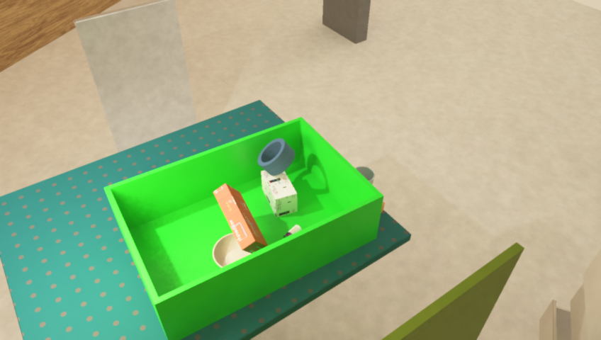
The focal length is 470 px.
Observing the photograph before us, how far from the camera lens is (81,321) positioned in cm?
111.5

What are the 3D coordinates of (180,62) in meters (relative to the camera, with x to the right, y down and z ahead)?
(-0.641, -0.573, 2.496)

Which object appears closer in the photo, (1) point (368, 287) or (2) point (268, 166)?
(2) point (268, 166)

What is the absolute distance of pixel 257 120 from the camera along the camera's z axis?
1.714 m

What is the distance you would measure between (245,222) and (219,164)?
26.4cm

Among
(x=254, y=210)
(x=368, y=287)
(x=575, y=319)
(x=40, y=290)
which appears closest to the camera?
(x=40, y=290)

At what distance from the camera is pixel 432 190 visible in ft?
9.042

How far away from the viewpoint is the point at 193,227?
4.365 feet

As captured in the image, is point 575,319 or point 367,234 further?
point 575,319

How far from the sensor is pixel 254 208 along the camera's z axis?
138.4cm

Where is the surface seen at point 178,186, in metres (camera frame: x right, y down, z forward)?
(-0.346, 0.047, 1.325)

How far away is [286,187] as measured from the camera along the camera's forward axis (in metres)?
1.341

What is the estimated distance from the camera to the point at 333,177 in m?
1.373

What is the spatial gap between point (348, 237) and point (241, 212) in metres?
0.285

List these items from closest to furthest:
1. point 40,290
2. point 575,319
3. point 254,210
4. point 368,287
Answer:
1. point 40,290
2. point 254,210
3. point 575,319
4. point 368,287

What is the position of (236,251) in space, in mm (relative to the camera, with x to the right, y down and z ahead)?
(-173, 221, 1261)

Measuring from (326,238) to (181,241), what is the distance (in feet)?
1.361

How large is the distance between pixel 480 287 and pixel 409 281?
135.0 cm

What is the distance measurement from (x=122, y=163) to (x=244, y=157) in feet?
1.435

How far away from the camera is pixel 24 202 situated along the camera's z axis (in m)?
1.404

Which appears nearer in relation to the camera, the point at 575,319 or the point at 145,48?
the point at 575,319

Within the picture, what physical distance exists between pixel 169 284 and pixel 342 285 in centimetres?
123.5

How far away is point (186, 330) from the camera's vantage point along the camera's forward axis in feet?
3.519
